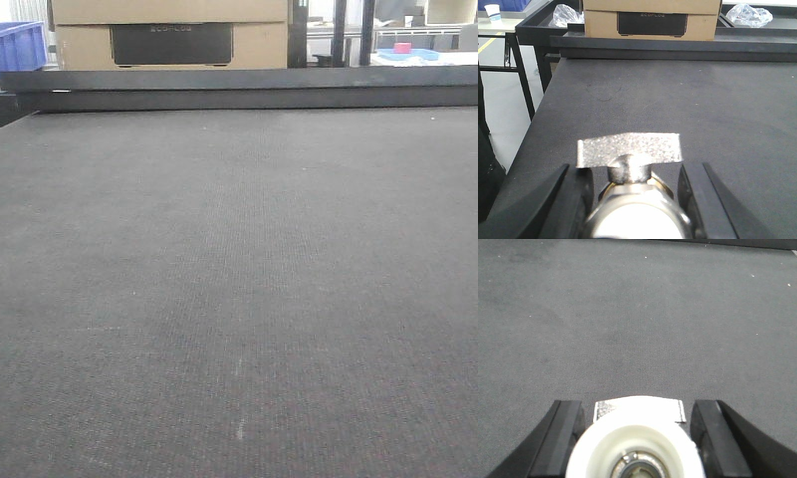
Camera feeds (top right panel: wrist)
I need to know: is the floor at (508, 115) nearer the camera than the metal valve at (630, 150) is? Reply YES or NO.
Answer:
NO
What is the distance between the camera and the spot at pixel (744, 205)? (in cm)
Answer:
42.9 centimeters from the camera.
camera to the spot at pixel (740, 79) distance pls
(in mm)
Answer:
Approximately 818 millimeters.
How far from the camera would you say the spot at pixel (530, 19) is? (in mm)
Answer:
It's 1365 millimeters away.
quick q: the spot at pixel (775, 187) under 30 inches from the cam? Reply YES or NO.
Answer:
YES
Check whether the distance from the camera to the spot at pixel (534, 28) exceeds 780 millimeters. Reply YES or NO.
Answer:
YES
